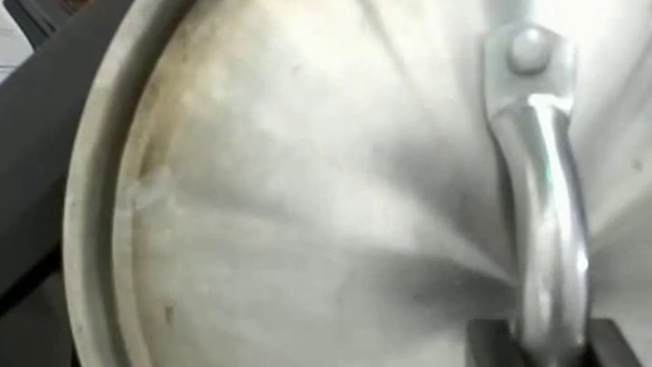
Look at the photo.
**Question:** If I'm looking through this camera, how far away is the point at [573, 131] in millimetres?
**Answer:** 188 mm.

**Question:** From where this photo was taken, how far away is the point at [534, 254] in millimetres?
**Answer:** It's roughly 164 mm from the lens.

**Question:** whether the point at [427, 190] is farther from the viewer than the point at [587, 265]
Yes or no?
**Answer:** yes

**Question:** Range to the point at [89, 19] in millimetres?
**Answer:** Estimated at 211 mm.

**Question:** Guess how far the point at [137, 308] is from the lens. Answer in millimetres.
**Answer:** Approximately 210 mm.

